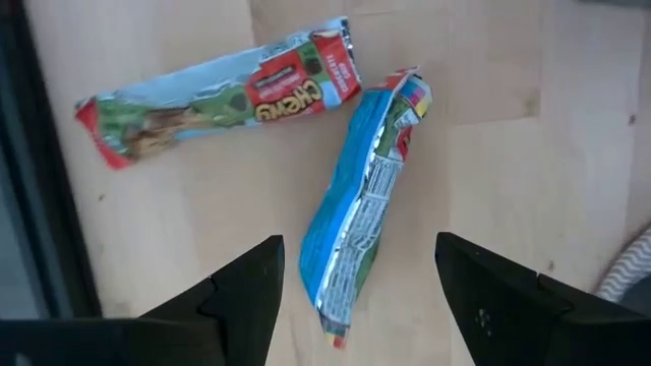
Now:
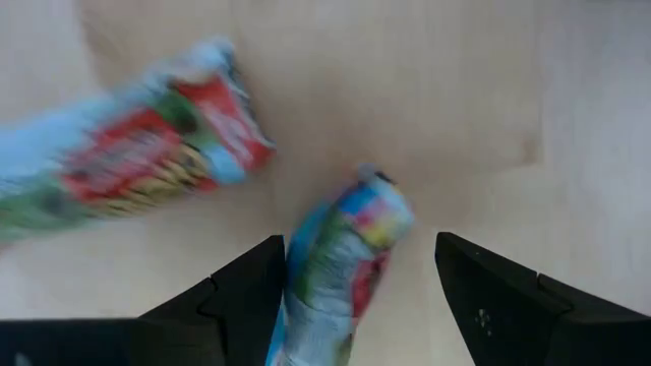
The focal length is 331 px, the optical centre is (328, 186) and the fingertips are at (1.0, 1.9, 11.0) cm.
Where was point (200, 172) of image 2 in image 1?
[317, 97]
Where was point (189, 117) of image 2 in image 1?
[316, 61]
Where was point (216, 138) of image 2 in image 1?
[329, 77]
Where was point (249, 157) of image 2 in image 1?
[346, 91]
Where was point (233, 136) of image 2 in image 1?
[339, 76]
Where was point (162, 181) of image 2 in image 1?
[296, 100]
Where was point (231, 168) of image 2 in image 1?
[334, 97]
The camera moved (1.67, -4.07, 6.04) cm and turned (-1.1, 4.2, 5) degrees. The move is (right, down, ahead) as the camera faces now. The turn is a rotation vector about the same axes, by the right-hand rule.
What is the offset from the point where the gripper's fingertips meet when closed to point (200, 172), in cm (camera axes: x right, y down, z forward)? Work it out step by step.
Same point in image 1: (317, 97)
Lens distortion: small
With the camera's turn undone = (317, 97) rotated by (1.1, -4.2, -5) degrees = (284, 92)
Shift in x = 284 - 200 = 84 px
Pixels from centre = 284 - 328 = -44 px
Depth = (focal length * move right - pixels from centre * move ahead) / shift = (331 * 1.67 - (-44) * 6.04) / 84 = (552.77 - (-265.76)) / 84 = 818.53 / 84 = 9.7 cm
Right of the camera = (x - centre x) * depth / focal length = (200 - 328) * 9.7 / 331 = -3.8 cm
Down from the camera = (y - centre y) * depth / focal length = (172 - 186) * 9.7 / 331 = -0.4 cm
Offset = (right, down, depth) - fingertips = (-3.8, -0.4, 9.7) - (1.0, 1.9, 11.0) = (-4.8, -2.3, -1.3) cm
Between the fingers? no
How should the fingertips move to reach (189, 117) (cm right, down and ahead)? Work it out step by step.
Same point in image 1: (316, 61)
Lens distortion: small
With the camera's turn undone = (316, 61) rotated by (1.1, -4.2, -5) degrees = (280, 55)
Shift in x = 280 - 189 = 91 px
Pixels from centre = 280 - 328 = -48 px
Depth = (focal length * move right - pixels from centre * move ahead) / shift = (331 * 1.67 - (-48) * 6.04) / 91 = (552.77 - (-289.92)) / 91 = 842.69 / 91 = 9.3 cm
Right of the camera = (x - centre x) * depth / focal length = (189 - 328) * 9.3 / 331 = -3.9 cm
Down from the camera = (y - centre y) * depth / focal length = (117 - 186) * 9.3 / 331 = -1.9 cm
Offset = (right, down, depth) - fingertips = (-3.9, -1.9, 9.3) - (1.0, 1.9, 11.0) = (-4.9, -3.8, -1.7) cm
Between the fingers? no
